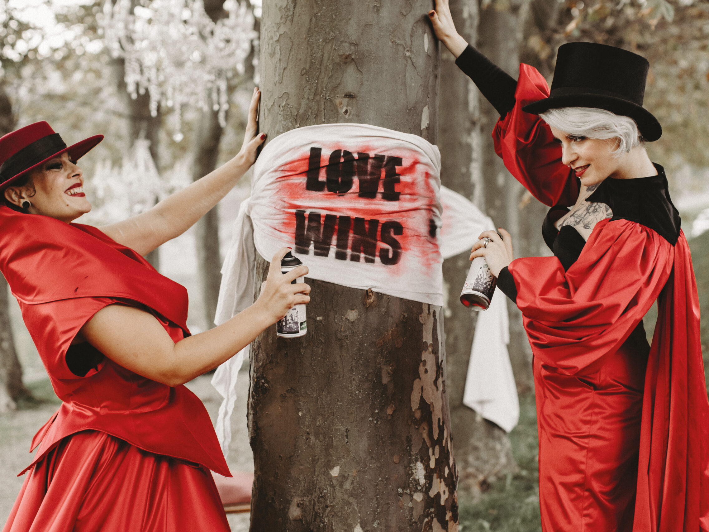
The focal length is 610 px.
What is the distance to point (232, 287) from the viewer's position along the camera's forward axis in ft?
7.28

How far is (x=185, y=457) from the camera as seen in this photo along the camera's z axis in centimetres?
181

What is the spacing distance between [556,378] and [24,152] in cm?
184

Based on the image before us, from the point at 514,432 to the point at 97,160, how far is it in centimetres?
1293

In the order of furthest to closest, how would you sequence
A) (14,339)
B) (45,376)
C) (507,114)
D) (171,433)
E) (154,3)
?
(45,376), (14,339), (154,3), (507,114), (171,433)

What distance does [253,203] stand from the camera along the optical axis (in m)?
2.04

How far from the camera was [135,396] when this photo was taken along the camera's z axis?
1.78 m

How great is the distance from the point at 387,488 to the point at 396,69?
132cm

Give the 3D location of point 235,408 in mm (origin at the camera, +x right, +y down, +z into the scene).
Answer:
(-1730, 2075, 8803)

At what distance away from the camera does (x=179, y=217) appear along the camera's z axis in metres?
2.38

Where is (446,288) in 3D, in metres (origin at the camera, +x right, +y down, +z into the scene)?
(0.73, 0.18, 4.82)

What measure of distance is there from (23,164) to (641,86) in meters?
1.96

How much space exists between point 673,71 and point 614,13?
19.7 feet

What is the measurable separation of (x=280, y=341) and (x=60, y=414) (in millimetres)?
715

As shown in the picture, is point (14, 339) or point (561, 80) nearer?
point (561, 80)

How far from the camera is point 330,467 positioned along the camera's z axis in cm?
189

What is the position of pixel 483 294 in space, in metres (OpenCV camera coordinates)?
(0.42, 0.09, 1.99)

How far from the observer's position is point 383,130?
189 centimetres

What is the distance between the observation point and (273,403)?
1.97 m

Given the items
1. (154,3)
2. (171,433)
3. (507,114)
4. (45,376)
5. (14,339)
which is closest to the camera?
(171,433)

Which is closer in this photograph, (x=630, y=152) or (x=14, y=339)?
(x=630, y=152)

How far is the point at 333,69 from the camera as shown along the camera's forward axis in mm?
1885
